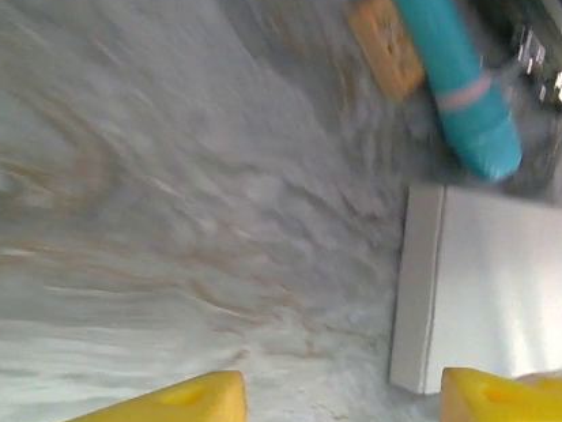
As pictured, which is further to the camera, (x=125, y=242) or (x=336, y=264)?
(x=336, y=264)

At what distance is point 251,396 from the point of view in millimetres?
290

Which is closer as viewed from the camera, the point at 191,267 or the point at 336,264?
the point at 191,267

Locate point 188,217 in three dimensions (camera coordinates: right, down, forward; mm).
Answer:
(-44, 3, 265)

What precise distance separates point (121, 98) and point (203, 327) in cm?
11.6

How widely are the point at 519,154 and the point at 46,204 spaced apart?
285 mm

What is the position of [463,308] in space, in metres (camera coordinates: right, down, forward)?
(0.119, 0.063, 0.339)

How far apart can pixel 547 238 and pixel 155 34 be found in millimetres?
315

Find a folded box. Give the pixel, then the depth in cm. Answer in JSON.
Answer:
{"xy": [490, 286], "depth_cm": 35.4}

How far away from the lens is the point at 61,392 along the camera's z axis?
238 mm

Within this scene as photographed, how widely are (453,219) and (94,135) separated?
0.213 m

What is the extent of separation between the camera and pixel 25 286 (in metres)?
0.228

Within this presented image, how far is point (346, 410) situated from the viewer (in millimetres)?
329

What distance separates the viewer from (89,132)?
23.8cm

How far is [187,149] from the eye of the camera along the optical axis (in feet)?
0.862

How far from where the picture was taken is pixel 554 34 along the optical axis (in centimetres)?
35.3

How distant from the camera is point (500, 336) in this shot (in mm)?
364

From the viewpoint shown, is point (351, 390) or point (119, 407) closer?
point (119, 407)
